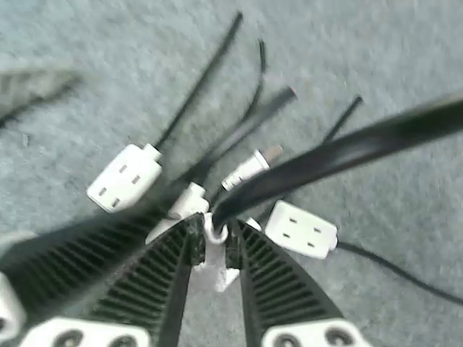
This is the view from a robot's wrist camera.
Operator: Tell me the actual length of the outlet socket. Report lengths in cm.
Robot: about 5.6 cm
Operator: Is the outlet socket's width bigger than 1.6 cm? (Y/N)
Robot: Y
Operator: Tell me the distance between the camera and the outlet socket. Report lengths in cm.
Robot: about 23.2 cm
